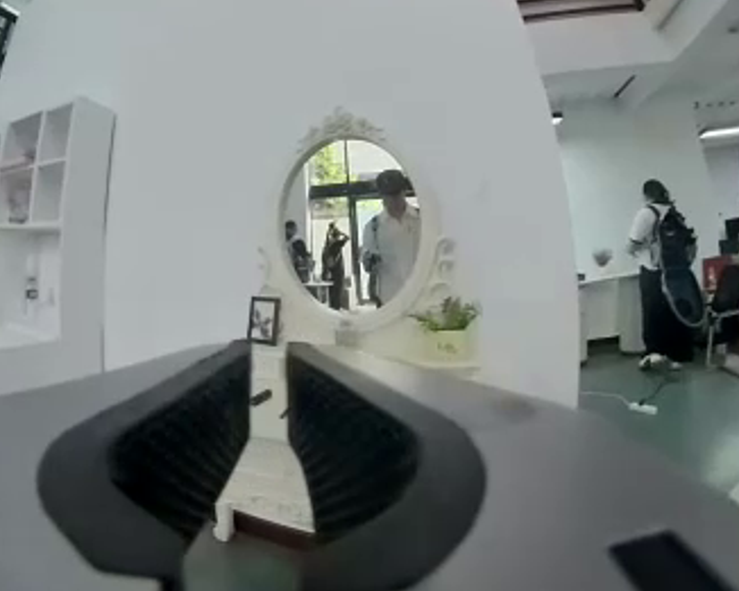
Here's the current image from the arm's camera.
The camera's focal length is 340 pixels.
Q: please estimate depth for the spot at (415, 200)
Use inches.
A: Estimated at 42.9 inches.
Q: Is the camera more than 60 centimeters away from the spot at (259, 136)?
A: yes
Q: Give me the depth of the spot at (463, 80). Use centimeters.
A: Close to 101.9 centimeters.
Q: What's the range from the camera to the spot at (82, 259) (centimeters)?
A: The camera is 125.7 centimeters from the spot at (82, 259).
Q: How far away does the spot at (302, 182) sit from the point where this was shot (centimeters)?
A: The camera is 115.5 centimeters from the spot at (302, 182).
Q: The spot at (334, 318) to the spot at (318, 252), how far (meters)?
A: roughly 0.230 meters
